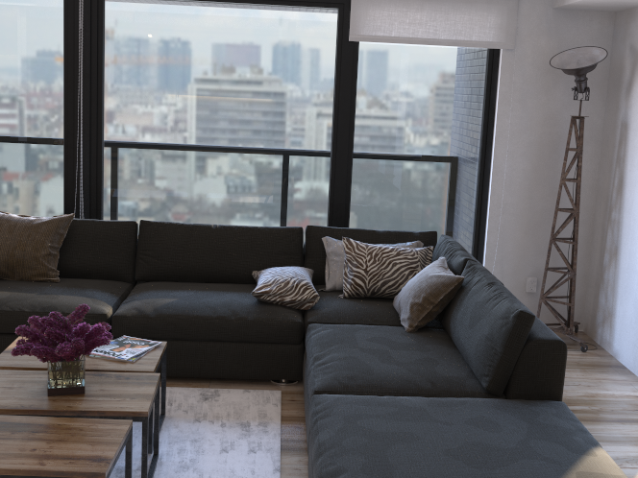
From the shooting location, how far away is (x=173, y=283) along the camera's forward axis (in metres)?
4.83

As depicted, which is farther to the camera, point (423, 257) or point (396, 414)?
point (423, 257)

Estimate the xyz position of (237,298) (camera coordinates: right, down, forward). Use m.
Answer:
(-0.43, 0.31, 4.52)

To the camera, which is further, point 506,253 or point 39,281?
point 506,253

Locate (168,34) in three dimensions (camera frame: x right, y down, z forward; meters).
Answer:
(-0.93, -1.27, 5.26)

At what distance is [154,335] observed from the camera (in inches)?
167

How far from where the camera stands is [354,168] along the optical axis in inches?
215

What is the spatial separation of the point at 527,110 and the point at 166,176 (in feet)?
7.59

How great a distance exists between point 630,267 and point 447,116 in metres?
1.45

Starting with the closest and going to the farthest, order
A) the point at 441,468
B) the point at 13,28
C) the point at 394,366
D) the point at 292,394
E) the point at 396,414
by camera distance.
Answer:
the point at 441,468 < the point at 396,414 < the point at 394,366 < the point at 292,394 < the point at 13,28

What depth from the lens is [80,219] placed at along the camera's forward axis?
494 centimetres

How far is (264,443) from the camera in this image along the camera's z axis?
3.61 metres

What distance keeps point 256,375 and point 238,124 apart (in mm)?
1785

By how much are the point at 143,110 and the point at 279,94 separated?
856mm

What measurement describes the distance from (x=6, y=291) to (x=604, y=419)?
10.0ft

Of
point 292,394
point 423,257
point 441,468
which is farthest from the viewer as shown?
point 423,257

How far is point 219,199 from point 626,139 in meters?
2.51

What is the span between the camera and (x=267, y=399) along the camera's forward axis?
4.12 meters

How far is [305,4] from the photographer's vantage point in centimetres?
524

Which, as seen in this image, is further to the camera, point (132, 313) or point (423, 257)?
point (423, 257)

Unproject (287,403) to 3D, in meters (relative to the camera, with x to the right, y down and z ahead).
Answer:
(-0.15, 0.79, 4.09)

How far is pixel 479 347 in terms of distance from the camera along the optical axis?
11.4 feet

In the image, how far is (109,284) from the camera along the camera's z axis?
4.77 meters
